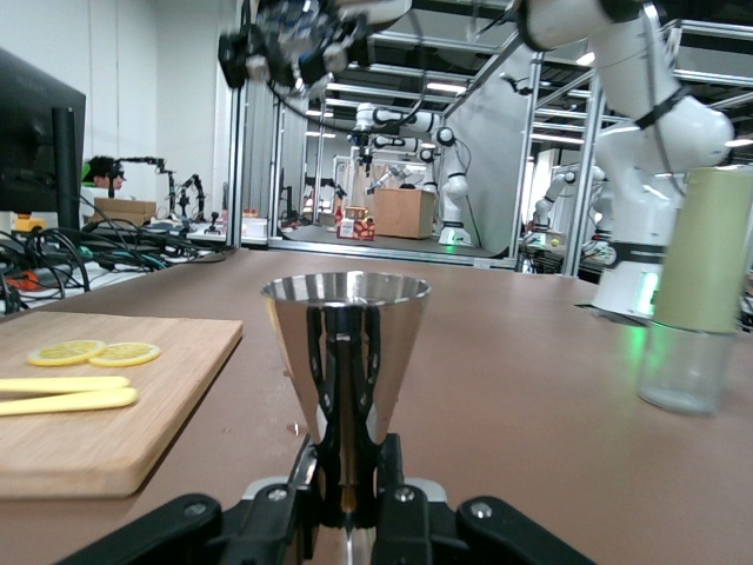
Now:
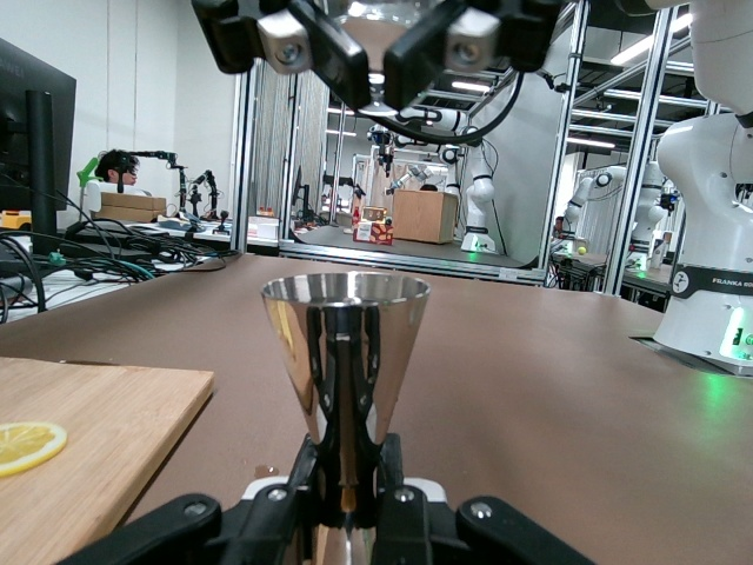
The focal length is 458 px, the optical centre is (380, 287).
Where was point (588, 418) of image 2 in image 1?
[522, 349]
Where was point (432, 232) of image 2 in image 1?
[411, 228]
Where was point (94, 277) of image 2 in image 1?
[116, 267]
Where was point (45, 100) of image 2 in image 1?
[68, 116]
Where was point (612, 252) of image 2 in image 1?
[570, 239]
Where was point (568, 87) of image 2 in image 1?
[531, 91]
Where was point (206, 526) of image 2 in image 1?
on the gripper
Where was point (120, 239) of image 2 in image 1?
[131, 236]
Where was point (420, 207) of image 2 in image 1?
[400, 205]
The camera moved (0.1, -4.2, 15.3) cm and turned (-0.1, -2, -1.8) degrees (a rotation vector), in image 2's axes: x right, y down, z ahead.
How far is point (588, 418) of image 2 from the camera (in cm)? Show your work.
Match in image 1: (522, 349)
Lens distortion: small
Without the rotation = (522, 349) rotated by (0.1, 2, 1.8) degrees = (538, 354)
Parallax in y = 354 - 418 = -64 px
Pixels from centre = 354 - 287 = 67 px
Depth = (focal length * move down - pixels from centre * move ahead) / parallax = (458 * (-4.2) - 67 * 15.3) / (-64) = (-1923.6 - 1025.1) / (-64) = -2948.7 / (-64) = 46.1 cm
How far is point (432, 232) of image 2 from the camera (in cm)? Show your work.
Match in image 1: (411, 228)
Lens distortion: small
Without the rotation = (411, 228) rotated by (0.1, 2, 1.8) degrees = (429, 228)
Parallax in y = 228 - 232 = -4 px, too small to triangulate
Depth by eye ~ 287.8 cm
